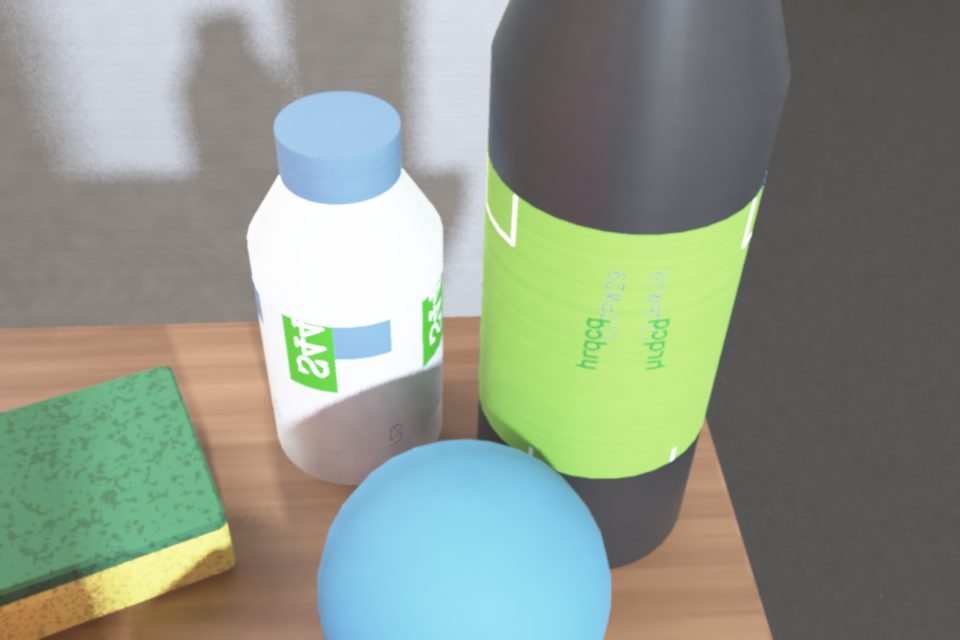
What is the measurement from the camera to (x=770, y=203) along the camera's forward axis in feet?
6.47

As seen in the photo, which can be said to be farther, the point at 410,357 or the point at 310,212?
the point at 410,357

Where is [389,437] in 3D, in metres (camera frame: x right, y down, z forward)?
(-0.025, 0.033, 0.290)

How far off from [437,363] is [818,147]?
199.0 centimetres

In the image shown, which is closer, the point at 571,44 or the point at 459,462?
the point at 571,44

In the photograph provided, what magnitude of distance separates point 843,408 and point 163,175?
47.34 inches

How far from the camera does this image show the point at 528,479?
0.735 ft

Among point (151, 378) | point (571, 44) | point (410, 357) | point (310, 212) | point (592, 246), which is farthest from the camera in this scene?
point (151, 378)

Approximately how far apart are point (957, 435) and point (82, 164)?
1.33 m

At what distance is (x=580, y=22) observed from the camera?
0.18m

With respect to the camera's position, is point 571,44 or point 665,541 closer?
point 571,44

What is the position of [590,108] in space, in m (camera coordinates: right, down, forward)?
(0.020, -0.038, 0.188)

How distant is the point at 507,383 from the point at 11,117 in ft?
1.70

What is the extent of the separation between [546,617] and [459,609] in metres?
0.02

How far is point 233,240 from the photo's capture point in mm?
724

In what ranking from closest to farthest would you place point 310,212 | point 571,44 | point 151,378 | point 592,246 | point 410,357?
1. point 571,44
2. point 592,246
3. point 310,212
4. point 410,357
5. point 151,378

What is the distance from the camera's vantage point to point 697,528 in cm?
29.3

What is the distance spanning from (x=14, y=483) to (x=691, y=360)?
0.570ft

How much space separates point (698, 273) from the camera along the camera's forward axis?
214 mm

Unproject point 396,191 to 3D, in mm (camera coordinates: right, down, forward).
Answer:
(-20, -31, 254)

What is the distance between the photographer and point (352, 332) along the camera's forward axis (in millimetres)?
260

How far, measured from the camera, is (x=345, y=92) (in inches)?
10.18

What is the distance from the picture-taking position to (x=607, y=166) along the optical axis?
19.4 cm
